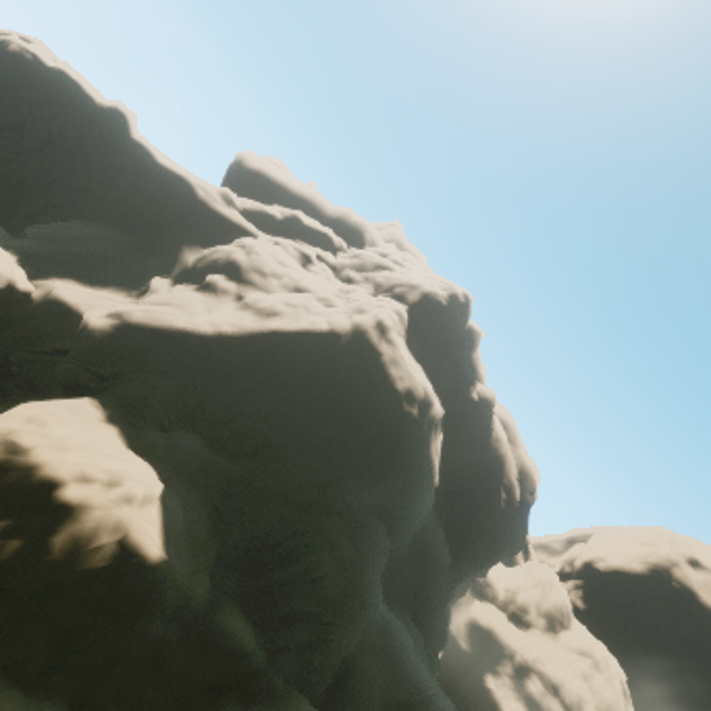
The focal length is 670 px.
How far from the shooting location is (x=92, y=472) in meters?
30.1

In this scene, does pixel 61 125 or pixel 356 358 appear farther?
pixel 61 125

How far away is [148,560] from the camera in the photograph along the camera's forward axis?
30455 mm

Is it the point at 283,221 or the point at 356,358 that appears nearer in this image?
the point at 356,358

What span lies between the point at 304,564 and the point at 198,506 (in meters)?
7.54

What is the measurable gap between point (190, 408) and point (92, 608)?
41.2ft

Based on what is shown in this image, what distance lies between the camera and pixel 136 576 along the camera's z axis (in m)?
30.1

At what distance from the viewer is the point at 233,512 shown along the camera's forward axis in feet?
128

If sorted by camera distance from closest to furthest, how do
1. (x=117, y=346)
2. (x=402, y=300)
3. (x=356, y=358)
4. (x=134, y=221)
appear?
(x=117, y=346)
(x=356, y=358)
(x=134, y=221)
(x=402, y=300)

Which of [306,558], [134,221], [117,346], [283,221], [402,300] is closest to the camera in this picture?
[117,346]

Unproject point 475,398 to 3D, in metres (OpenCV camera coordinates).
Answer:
(11.66, 3.95, 63.19)

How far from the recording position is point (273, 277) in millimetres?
48697

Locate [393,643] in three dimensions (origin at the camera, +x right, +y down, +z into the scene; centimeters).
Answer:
(303, 1929, 4754)

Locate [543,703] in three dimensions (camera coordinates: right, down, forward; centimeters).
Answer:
(2259, 4063, 7986)

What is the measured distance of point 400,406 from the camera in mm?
45016

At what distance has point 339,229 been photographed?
6711cm

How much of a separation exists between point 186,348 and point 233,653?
52.4ft

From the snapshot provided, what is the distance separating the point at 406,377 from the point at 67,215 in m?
27.5

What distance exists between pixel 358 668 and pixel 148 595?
57.6 ft

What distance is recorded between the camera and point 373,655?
148ft

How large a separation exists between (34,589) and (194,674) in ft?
30.7

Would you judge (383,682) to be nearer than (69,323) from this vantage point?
No

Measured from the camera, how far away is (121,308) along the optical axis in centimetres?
3923
